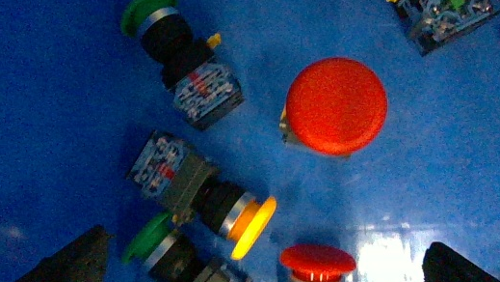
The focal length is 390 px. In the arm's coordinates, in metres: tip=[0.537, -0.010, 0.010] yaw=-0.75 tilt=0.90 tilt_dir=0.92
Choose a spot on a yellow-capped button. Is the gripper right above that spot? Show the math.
Yellow-capped button: at (253, 227)
Spot straight below the gripper: (266, 276)
Offset right in the picture ≈ -0.006 m
Offset up in the picture ≈ 0.021 m
Picture right, in the arm's axes = (cos(yaw), sin(yaw)) = (cos(-0.75), sin(-0.75)) = (0.732, -0.682)
Picture up, in the arm's axes = (-sin(yaw), cos(yaw)) = (0.682, 0.732)
Move = offset right · picture right + offset up · picture up = -0.006 · (0.732, -0.682) + 0.021 · (0.682, 0.732) = (0.010, 0.019) m
New position = tip + move = (0.537, -0.010) + (0.010, 0.019) = (0.547, 0.009) m
Distance to move = √(0.010² + 0.019²) = 0.021 m
Lined up (within 0.02 m)? 0.021 ≥ 0.02, so no
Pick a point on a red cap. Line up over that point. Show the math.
Red cap: at (335, 107)
Spot straight below the gripper: (266, 276)
Offset right in the picture ≈ 0.027 m
Offset up in the picture ≈ 0.053 m
Picture right, in the arm's axes = (cos(yaw), sin(yaw)) = (cos(-0.75), sin(-0.75)) = (0.732, -0.682)
Picture up, in the arm's axes = (-sin(yaw), cos(yaw)) = (0.682, 0.732)
Move = offset right · picture right + offset up · picture up = 0.027 · (0.732, -0.682) + 0.053 · (0.682, 0.732) = (0.056, 0.020) m
New position = tip + move = (0.537, -0.010) + (0.056, 0.020) = (0.593, 0.010) m
Distance to move = √(0.056² + 0.020²) = 0.059 m
Lined up to begin with (within 0.02 m)? 0.059 ≥ 0.02, so no
